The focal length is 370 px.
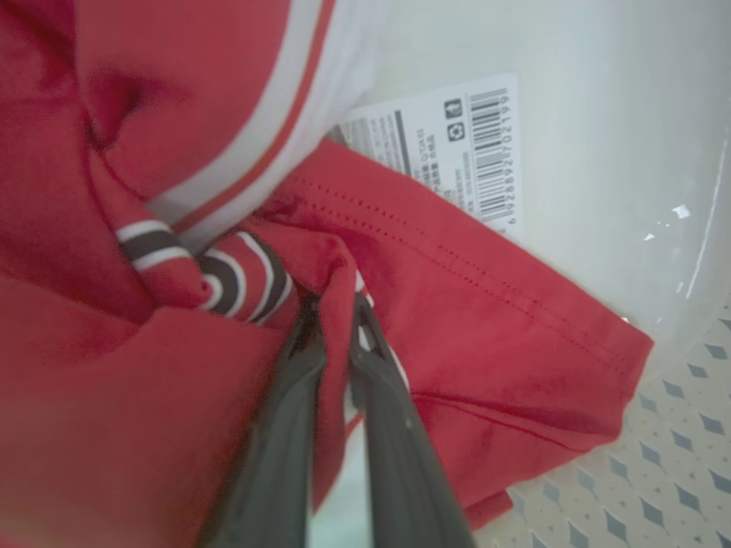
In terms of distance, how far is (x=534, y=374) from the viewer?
0.524 ft

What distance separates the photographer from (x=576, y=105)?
0.453 feet

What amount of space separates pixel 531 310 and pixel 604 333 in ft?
0.123

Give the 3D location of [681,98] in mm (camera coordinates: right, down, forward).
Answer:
(115, -64, 139)

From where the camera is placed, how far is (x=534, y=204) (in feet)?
0.486

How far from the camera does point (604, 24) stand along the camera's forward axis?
0.128 m

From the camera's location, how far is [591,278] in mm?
167

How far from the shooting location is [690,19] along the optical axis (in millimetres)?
130

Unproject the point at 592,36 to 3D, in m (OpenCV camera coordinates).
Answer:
(0.076, -0.080, 0.128)

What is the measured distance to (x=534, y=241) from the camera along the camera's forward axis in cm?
15.4

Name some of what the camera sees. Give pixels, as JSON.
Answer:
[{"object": "barcode label", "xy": [454, 144]}]

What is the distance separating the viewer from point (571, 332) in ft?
0.534
